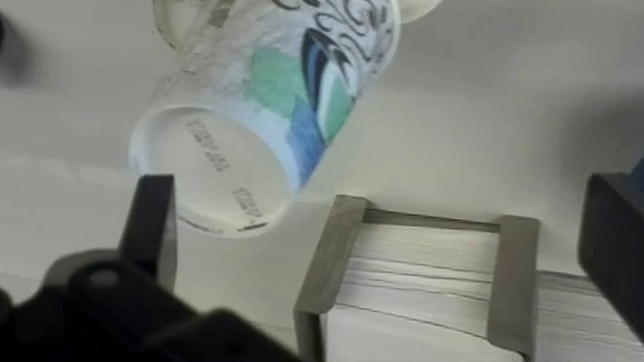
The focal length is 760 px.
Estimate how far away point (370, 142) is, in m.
0.529
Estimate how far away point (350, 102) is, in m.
0.287
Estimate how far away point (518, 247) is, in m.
0.497
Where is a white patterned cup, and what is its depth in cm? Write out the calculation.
Position in the image: (288, 50)
Endpoints: (190, 29), (338, 131)
Apparent span = sqrt((338 - 190)^2 + (131 - 29)^2) = 180 px
True span ≈ 6.6 cm
Distance from the camera = focal length * true span / apparent span = 760 * 6.6 / 180 = 27.9 cm
